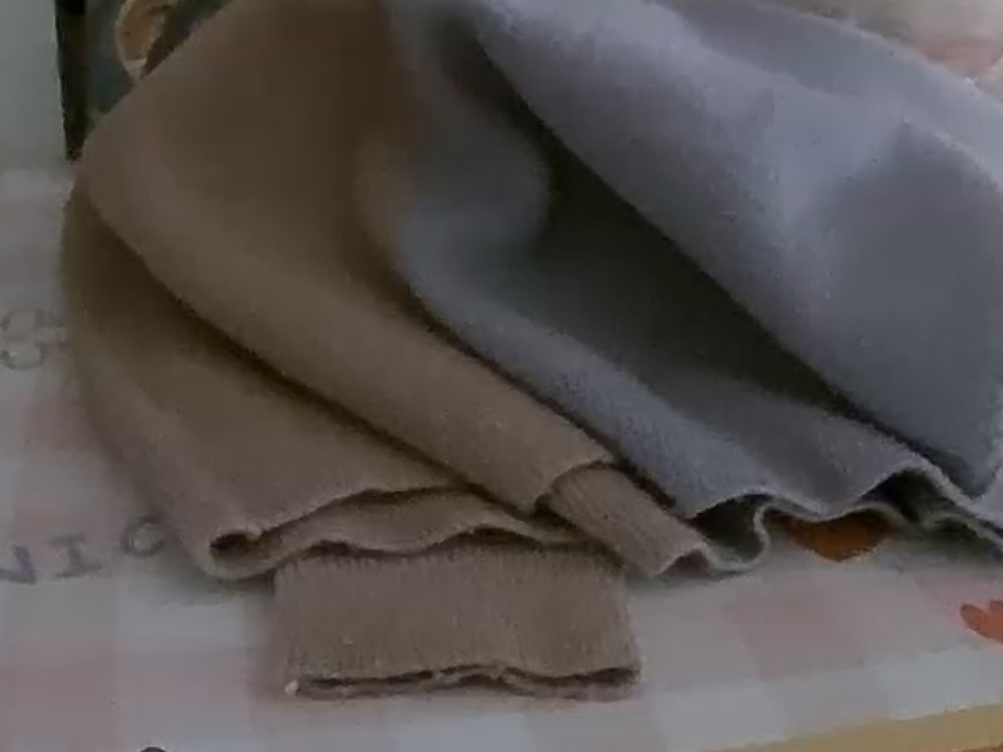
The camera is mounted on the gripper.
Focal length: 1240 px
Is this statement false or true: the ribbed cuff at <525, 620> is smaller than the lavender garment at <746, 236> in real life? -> True.
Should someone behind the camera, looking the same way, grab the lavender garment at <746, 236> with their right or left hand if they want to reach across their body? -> Left.
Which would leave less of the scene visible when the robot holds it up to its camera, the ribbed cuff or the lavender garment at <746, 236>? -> The lavender garment.
